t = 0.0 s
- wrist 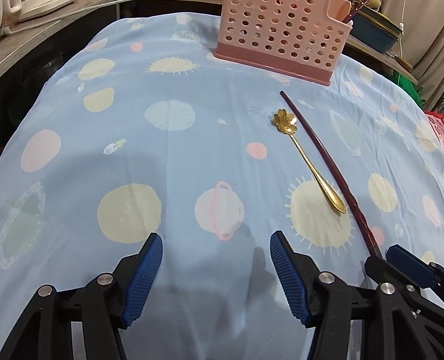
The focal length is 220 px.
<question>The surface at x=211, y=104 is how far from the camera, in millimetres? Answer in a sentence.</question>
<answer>It's 217 mm away.</answer>
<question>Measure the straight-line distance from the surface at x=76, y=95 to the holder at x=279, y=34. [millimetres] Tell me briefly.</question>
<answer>Close to 270 mm.</answer>
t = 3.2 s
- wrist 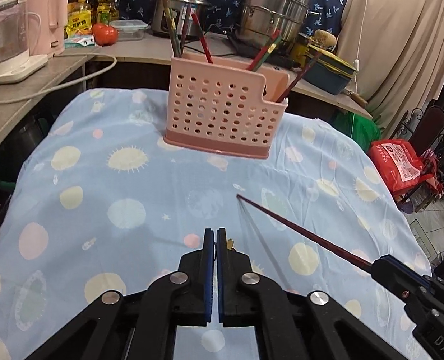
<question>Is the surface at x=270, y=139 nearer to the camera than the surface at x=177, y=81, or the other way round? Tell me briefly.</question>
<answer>Going with the surface at x=177, y=81.</answer>
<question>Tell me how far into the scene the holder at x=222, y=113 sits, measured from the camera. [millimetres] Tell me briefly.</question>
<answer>326 mm from the camera.</answer>
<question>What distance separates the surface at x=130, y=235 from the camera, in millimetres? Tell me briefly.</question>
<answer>236 mm or so.</answer>
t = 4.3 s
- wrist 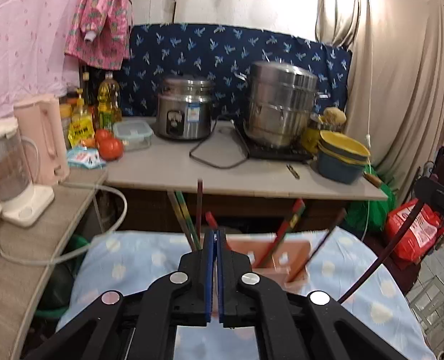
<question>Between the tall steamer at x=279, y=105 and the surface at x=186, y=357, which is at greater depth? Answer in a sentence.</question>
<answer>It would be the tall steamer at x=279, y=105.</answer>
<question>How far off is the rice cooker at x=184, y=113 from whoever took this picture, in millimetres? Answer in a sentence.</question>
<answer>The rice cooker at x=184, y=113 sits about 819 mm away.</answer>
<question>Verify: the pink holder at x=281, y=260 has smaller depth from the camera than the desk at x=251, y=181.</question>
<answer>yes</answer>
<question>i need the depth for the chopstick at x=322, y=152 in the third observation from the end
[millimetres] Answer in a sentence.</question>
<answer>I'd say 205 mm.</answer>
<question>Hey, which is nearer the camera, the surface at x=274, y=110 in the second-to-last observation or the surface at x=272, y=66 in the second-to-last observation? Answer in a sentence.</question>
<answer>The surface at x=274, y=110 in the second-to-last observation is the nearer one.</answer>
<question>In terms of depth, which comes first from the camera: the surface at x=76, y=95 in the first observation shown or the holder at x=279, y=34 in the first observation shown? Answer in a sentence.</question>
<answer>That would be the surface at x=76, y=95 in the first observation shown.</answer>
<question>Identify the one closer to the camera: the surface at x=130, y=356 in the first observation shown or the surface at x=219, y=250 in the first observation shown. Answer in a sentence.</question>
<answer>That's the surface at x=130, y=356 in the first observation shown.</answer>
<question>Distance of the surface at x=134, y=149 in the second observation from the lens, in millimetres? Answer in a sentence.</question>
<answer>Its depth is about 333 mm.</answer>
